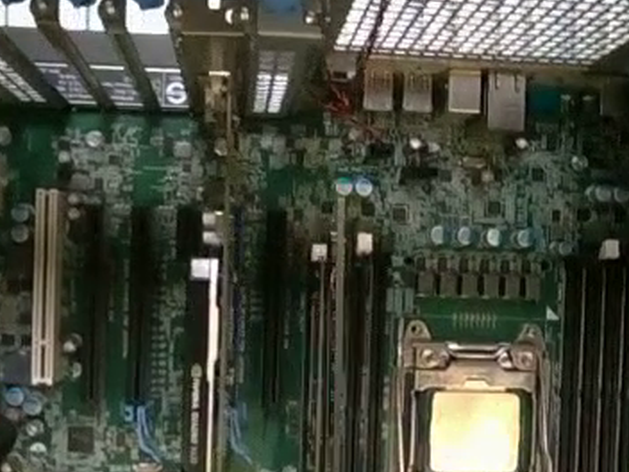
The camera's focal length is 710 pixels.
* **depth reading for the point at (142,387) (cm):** 31
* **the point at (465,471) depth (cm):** 32
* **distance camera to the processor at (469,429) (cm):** 33
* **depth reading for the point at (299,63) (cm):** 25
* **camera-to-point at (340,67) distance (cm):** 31
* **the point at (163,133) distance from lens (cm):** 33
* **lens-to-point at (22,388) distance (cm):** 30
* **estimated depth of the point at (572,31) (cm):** 27
